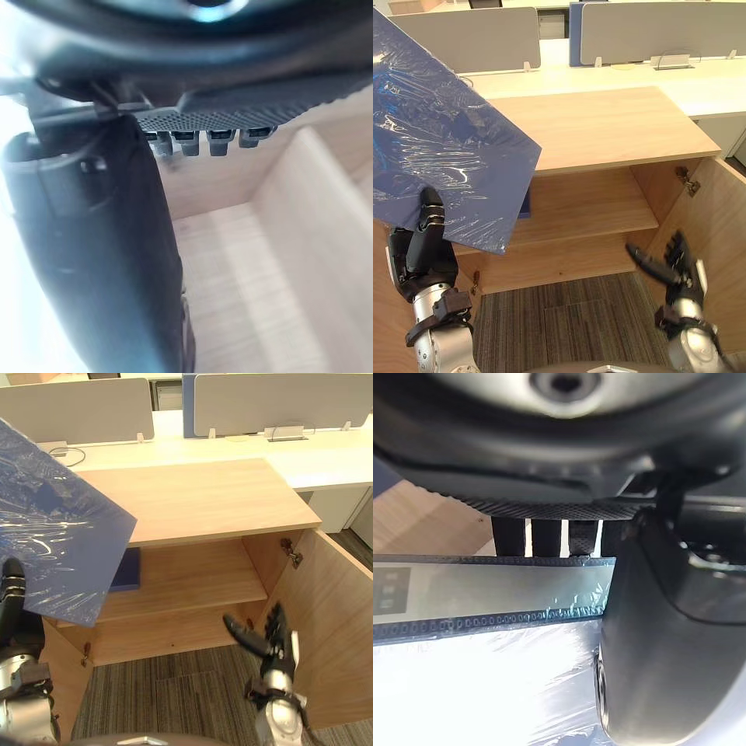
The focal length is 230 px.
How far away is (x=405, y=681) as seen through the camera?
0.254ft

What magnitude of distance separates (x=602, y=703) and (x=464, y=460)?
0.284 ft

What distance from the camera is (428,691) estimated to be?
8.4cm

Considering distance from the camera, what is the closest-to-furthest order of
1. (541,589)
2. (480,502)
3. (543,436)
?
(543,436) < (480,502) < (541,589)

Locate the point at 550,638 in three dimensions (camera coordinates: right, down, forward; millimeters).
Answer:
(-3, 29, 85)

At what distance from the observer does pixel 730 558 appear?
0.151 ft

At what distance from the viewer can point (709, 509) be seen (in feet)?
0.161

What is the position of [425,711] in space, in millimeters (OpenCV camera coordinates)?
(-53, 60, 90)

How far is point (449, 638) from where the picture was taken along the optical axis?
7.2 centimetres

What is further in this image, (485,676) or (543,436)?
(485,676)

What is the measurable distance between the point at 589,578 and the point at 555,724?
8.3cm

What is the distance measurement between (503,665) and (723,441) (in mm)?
93

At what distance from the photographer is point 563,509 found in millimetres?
74

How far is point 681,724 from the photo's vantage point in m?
0.059

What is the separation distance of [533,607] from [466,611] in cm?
2.3

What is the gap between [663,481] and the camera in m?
0.053

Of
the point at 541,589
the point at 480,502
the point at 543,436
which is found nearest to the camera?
the point at 543,436

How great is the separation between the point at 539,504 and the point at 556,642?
51 millimetres

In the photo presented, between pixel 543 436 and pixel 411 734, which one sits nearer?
pixel 543 436

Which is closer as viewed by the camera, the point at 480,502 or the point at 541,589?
the point at 480,502

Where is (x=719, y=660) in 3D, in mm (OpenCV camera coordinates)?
(35, 22, 48)

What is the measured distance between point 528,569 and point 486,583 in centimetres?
1.8

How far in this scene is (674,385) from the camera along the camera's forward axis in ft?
0.135
